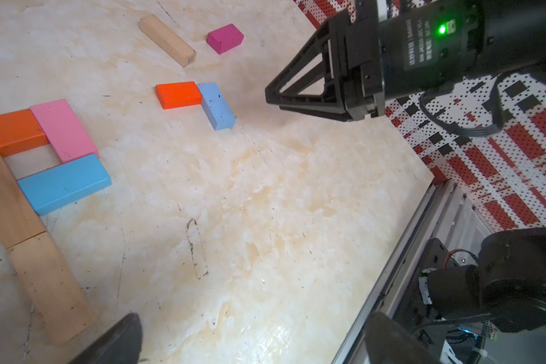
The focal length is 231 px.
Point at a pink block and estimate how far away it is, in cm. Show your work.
Position in the image: (63, 131)
Endpoints: (46, 103), (81, 157)
Apparent size = sqrt((81 - 46)^2 + (157 - 103)^2) = 64 px
Real size ≈ 6.0 cm
Depth = focal length * real size / apparent size = 231 * 6.0 / 64 = 21.7 cm
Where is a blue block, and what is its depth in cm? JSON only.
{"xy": [63, 186], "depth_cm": 19.3}
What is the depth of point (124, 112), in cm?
25.8
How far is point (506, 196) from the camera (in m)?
0.466
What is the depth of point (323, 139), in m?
0.387
